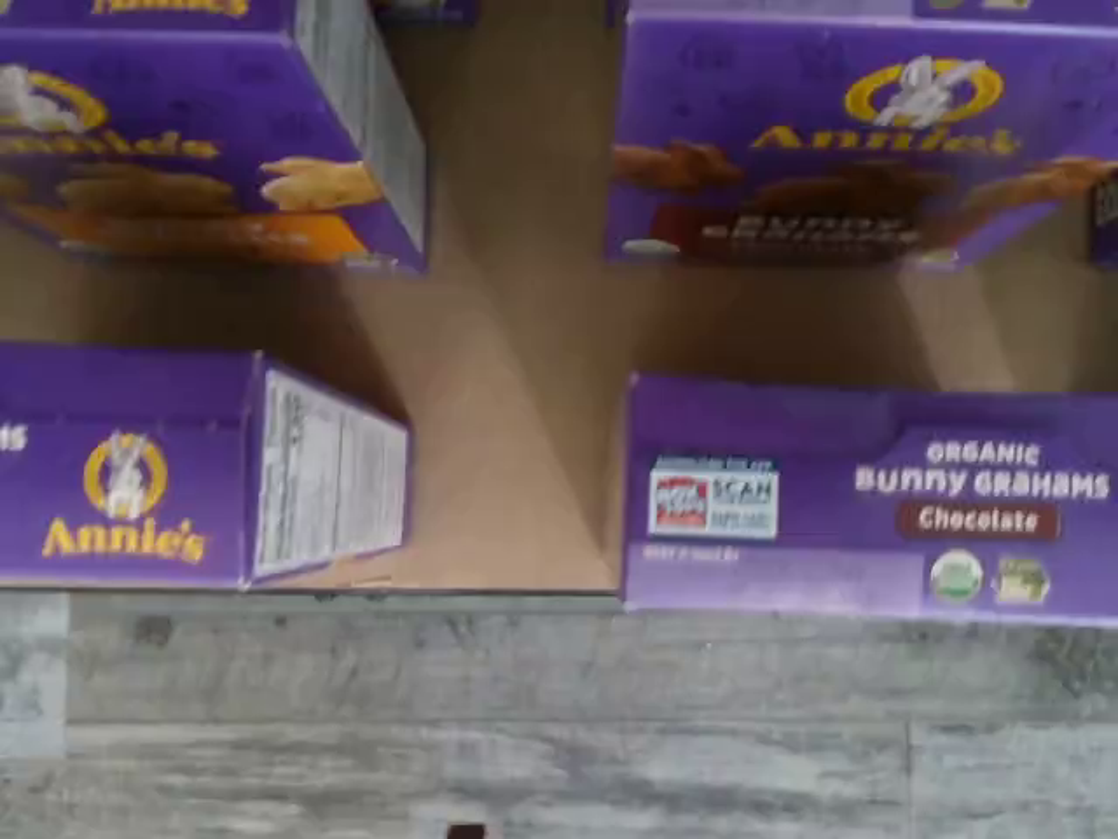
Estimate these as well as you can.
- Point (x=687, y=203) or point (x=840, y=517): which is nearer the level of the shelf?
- Of point (x=687, y=203) and point (x=840, y=517), point (x=687, y=203) is lower.
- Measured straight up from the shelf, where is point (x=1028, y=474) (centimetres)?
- Point (x=1028, y=474) is 20.5 cm above the shelf.
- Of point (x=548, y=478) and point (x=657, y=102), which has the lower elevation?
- The one that's lower is point (x=548, y=478).
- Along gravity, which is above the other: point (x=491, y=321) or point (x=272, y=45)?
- The one that's higher is point (x=272, y=45).
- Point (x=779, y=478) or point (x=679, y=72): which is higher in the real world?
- Of point (x=779, y=478) and point (x=679, y=72), point (x=779, y=478) is higher.
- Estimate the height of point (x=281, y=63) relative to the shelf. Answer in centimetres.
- Point (x=281, y=63) is 18.6 cm above the shelf.
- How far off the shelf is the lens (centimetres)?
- The camera is 40.5 cm above the shelf.
